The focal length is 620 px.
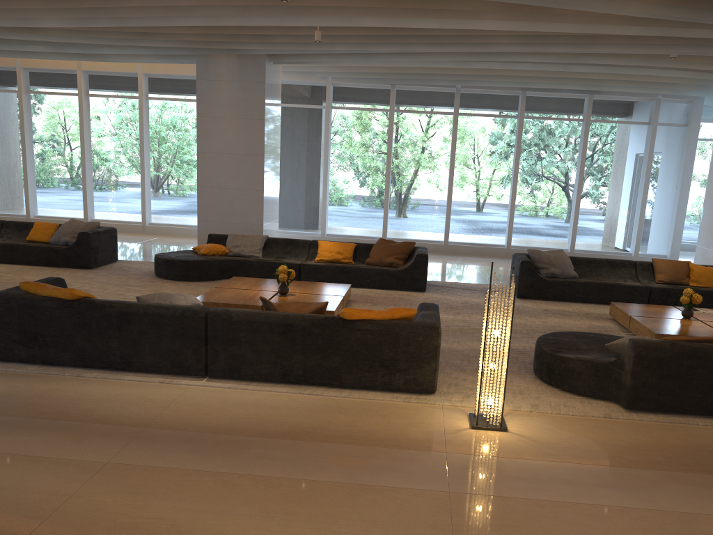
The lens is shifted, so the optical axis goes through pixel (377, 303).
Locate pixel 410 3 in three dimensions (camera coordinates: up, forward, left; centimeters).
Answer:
(358, 740, -39)

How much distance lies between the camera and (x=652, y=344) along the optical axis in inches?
186

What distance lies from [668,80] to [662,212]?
2.89 metres

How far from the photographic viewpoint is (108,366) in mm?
5075

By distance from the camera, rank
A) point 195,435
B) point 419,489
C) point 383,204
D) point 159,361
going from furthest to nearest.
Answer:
point 383,204, point 159,361, point 195,435, point 419,489

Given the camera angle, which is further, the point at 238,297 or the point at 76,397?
the point at 238,297

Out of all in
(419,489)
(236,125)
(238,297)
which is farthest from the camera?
(236,125)

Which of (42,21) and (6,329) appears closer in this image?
(6,329)

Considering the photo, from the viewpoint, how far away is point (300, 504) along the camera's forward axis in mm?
3289

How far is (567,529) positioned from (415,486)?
0.85m

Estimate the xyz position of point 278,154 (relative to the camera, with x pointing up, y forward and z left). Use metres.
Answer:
(2.93, 12.21, 1.97)

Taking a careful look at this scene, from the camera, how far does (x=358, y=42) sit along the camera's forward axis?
9348 mm

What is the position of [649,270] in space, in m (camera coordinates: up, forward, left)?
(0.50, 9.49, -4.17)

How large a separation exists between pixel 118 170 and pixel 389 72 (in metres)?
6.59

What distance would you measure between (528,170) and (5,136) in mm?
11871

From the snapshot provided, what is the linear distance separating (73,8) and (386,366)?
7304mm

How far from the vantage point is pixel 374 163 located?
538 inches

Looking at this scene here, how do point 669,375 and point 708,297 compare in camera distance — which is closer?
point 669,375

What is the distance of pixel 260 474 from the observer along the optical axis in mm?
3580

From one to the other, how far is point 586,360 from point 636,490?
156cm

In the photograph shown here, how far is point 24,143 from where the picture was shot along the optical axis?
45.6 feet

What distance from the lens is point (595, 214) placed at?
13550 mm

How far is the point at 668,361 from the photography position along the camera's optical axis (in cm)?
470
